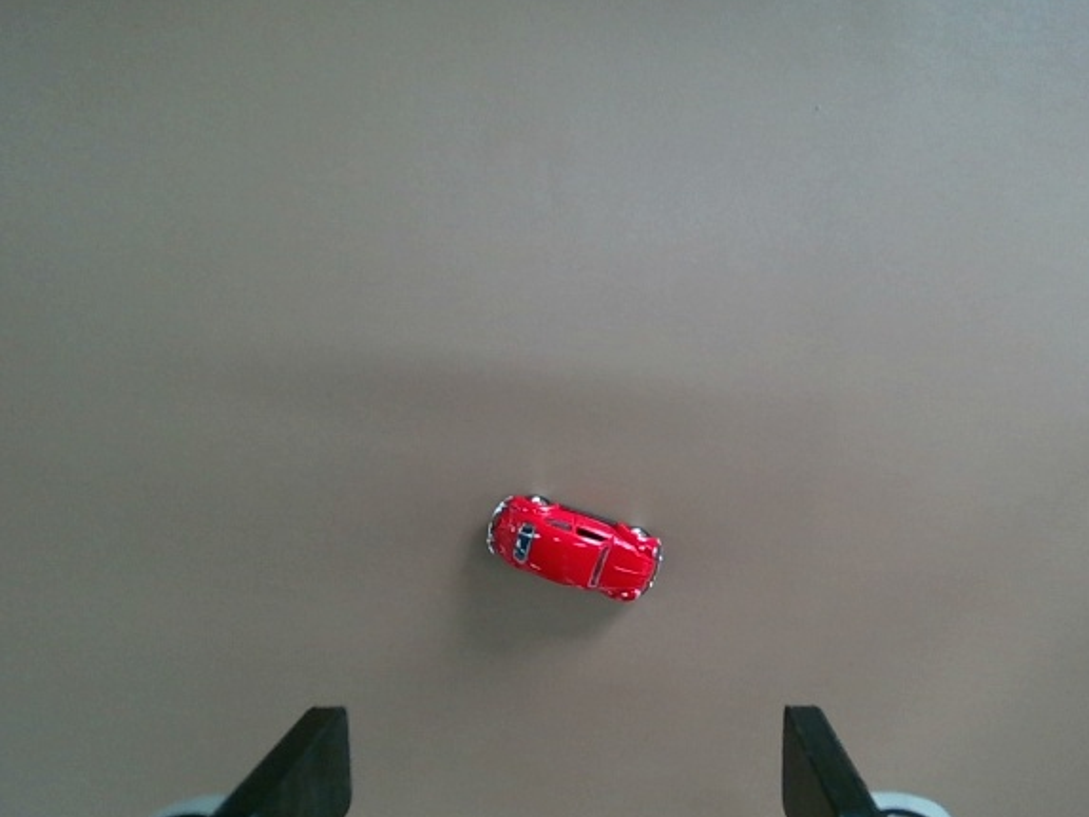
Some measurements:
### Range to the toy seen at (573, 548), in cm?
roughly 45.4cm

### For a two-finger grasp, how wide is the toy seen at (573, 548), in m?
roughly 0.046m

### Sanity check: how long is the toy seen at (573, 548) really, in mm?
roughly 109mm

